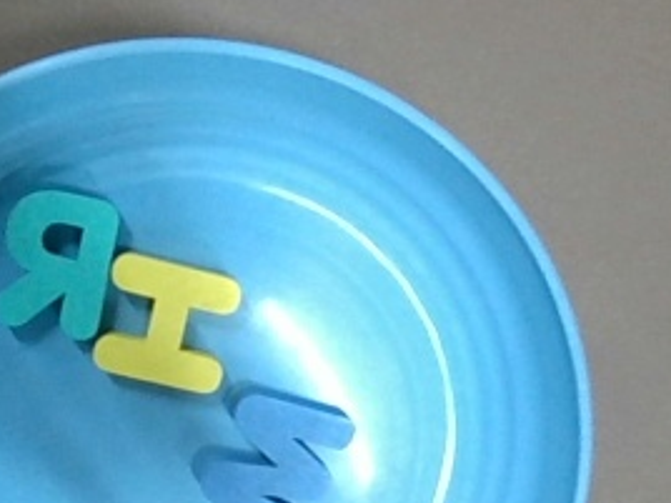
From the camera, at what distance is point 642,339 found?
265mm

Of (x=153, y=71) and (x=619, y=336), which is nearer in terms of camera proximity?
(x=153, y=71)

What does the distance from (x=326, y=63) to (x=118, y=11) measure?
5.1 cm

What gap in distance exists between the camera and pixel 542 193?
259 millimetres

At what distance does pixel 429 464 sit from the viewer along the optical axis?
0.827ft

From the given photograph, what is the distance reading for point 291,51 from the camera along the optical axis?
24.7 cm

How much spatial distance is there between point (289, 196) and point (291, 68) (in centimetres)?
3.3

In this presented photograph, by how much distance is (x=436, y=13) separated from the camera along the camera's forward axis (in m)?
0.25

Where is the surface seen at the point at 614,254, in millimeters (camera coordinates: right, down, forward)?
(75, 1, 263)

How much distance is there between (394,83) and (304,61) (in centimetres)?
3.5

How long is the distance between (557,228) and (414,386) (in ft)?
0.19

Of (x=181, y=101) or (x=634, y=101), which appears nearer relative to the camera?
(x=181, y=101)

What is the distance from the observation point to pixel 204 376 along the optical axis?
237 millimetres

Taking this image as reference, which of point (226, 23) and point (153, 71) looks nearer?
point (153, 71)

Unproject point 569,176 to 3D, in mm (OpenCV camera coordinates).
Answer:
(62, -19, 260)

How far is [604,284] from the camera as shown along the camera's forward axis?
0.26 metres

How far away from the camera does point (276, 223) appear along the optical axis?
0.799ft

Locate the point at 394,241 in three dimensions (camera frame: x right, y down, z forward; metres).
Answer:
(0.015, -0.002, 0.245)

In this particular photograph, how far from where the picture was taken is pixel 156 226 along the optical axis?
0.24m

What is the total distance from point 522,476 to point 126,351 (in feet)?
0.35

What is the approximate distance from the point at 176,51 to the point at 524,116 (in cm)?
9.2
